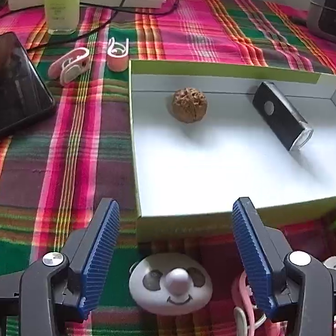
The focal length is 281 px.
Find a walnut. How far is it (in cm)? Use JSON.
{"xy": [190, 106], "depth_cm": 22.3}
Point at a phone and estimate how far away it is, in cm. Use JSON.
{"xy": [7, 86], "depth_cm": 22.6}
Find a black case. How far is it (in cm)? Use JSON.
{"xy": [282, 115], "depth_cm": 23.1}
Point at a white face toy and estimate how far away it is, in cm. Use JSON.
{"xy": [171, 286], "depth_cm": 12.5}
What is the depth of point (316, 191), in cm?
20.5
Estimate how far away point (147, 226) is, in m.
0.144
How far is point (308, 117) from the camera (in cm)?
26.8
